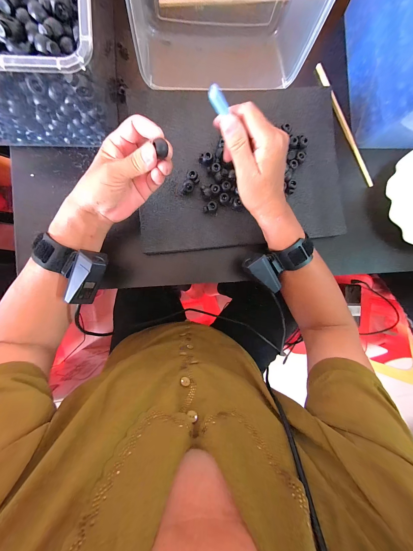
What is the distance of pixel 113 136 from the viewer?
8.58 inches

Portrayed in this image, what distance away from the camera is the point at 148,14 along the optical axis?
284mm

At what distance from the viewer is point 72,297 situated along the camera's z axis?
0.239 m

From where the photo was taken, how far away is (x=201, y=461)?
199 mm

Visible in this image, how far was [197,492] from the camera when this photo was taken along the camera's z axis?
17.4cm

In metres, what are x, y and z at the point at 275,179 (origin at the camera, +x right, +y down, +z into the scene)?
(0.079, -0.110, 0.228)

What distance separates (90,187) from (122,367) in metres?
0.228

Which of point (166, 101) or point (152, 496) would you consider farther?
point (166, 101)

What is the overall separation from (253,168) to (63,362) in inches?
41.09

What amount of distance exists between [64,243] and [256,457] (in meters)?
0.310

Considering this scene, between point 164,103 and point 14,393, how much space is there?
1.370 ft

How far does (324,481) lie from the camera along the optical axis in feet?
0.564

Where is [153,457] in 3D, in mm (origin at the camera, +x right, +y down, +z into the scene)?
(-48, 165, 181)

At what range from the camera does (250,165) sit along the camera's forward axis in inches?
8.53

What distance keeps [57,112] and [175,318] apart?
0.461m

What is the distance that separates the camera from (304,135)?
1.059 ft

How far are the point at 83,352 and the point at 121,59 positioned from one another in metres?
1.045

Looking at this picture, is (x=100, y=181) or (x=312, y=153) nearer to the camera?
(x=100, y=181)

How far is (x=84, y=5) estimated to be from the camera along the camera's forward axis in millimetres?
171

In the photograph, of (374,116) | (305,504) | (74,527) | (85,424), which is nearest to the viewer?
(74,527)

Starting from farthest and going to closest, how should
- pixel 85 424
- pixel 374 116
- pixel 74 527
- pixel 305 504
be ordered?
pixel 374 116
pixel 85 424
pixel 305 504
pixel 74 527

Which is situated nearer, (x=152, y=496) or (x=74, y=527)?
(x=74, y=527)

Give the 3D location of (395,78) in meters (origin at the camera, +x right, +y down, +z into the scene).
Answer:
(0.256, -0.267, 0.270)
